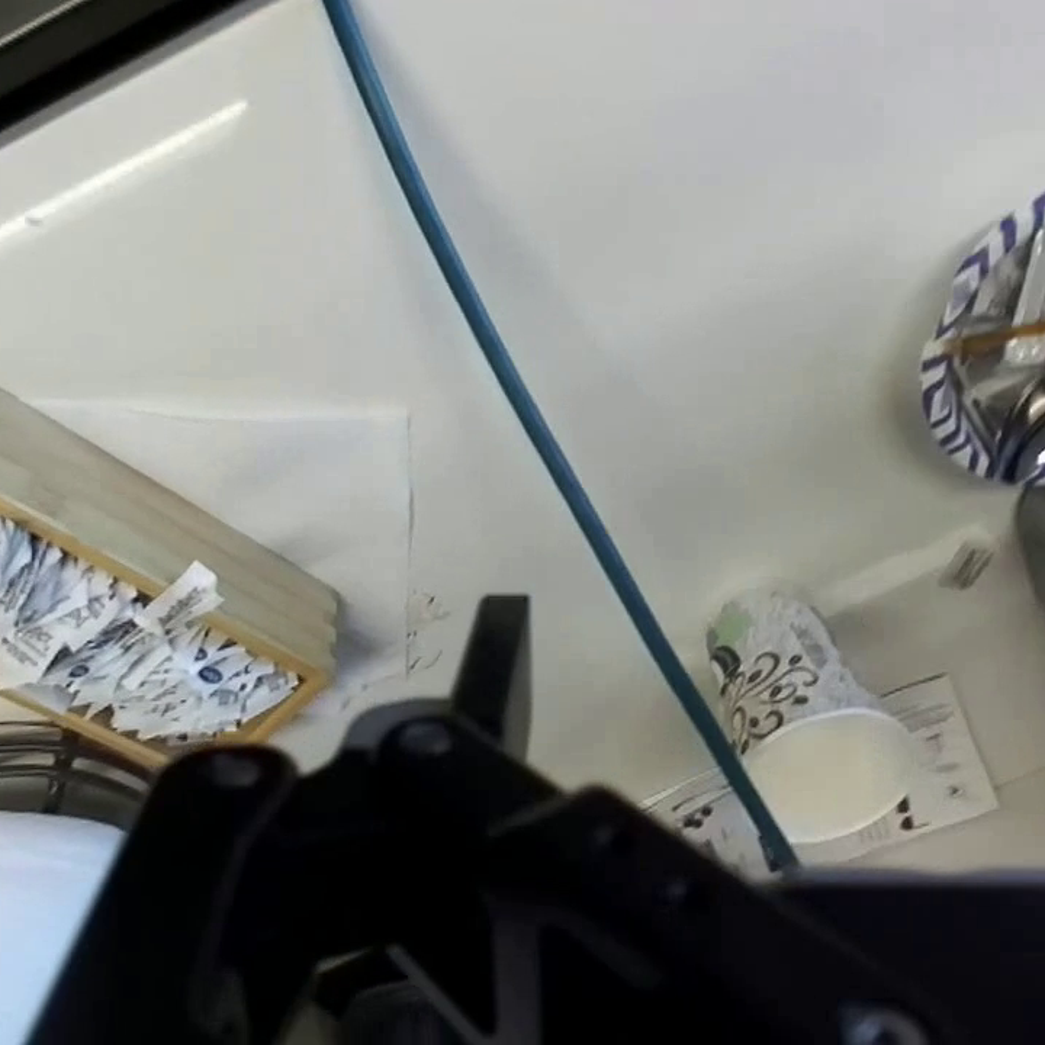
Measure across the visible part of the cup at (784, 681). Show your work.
Physical size ≈ 12.8 cm
Edge pixels: (734, 597), (870, 823)
Size in the image = √((870 - 734)² + (823 - 597)²) = 264 px
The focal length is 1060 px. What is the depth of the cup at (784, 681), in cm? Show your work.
Distance = focal length · physical size / size in the image = 1060 · 12.8 / 264 = 51.4 cm
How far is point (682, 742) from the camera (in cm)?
62.9
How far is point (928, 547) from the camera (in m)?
0.57
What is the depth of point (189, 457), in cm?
46.1
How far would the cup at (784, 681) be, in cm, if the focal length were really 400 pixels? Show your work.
Distance = focal length · physical size / size in the image = 400 · 12.8 / 264 = 19.4 cm
